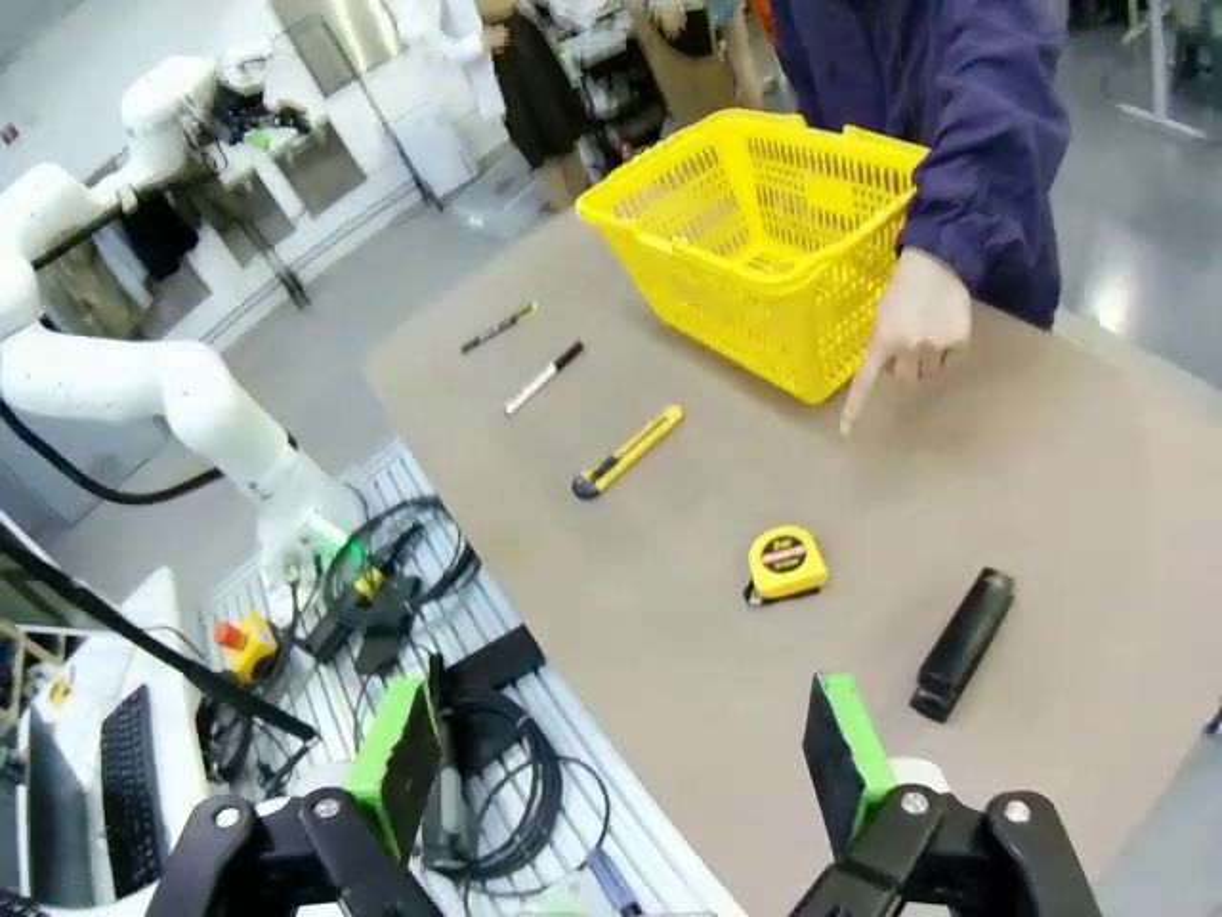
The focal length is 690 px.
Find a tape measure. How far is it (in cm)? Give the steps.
Position in the image: (783, 562)
Edge pixels: (747, 564), (825, 564)
Span in the image = 825 - 747 = 78 px
Physical span: about 6.6 cm
Distance from the camera = focal length * physical span / span in the image = 690 * 6.6 / 78 = 58.4 cm
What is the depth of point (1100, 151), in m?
2.163
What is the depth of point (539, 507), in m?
0.741
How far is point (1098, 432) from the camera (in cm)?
53.0
